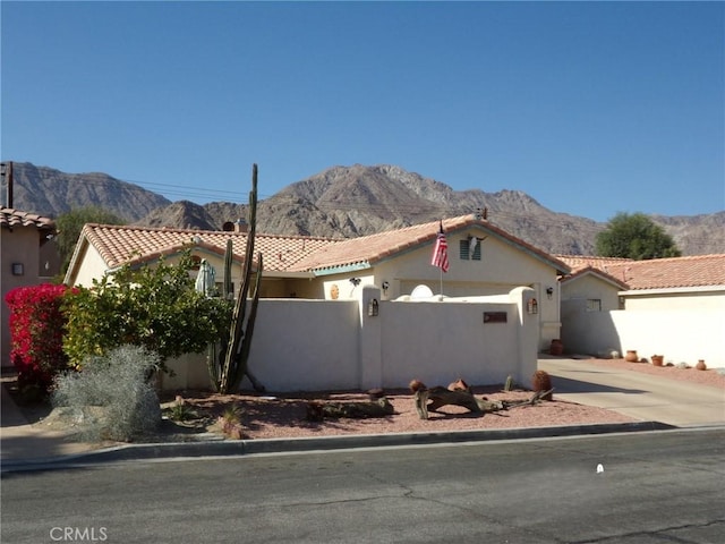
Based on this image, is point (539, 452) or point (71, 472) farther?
point (539, 452)

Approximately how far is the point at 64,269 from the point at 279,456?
38895mm

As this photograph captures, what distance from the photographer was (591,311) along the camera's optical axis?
30.7 meters

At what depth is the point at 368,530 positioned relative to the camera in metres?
7.45

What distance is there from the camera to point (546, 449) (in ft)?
41.8

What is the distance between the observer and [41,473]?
9.88 m

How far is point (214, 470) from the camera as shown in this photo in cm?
1036

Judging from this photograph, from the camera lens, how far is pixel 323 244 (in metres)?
31.8

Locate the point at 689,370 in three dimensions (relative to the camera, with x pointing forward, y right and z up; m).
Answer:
(24.92, 10.21, -3.06)

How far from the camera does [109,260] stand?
22.9 m

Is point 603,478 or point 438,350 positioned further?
point 438,350

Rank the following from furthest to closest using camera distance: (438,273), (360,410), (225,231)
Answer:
(225,231)
(438,273)
(360,410)

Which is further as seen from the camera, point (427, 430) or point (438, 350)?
point (438, 350)

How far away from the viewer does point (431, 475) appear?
10.3 metres

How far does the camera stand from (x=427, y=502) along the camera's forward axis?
28.4 ft

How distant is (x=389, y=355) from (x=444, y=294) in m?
7.72

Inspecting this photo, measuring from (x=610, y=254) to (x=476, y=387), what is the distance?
44.4 m

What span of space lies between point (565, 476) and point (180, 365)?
8.65 m

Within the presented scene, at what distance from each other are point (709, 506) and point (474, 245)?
17.7m

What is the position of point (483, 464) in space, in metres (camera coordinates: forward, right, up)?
(11.23, 1.70, -2.70)

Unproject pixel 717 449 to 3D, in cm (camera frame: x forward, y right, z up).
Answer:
(1298, 578, -288)

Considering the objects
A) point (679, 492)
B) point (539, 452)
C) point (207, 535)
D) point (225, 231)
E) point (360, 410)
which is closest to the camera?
point (207, 535)

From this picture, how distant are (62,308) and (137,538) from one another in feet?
26.1
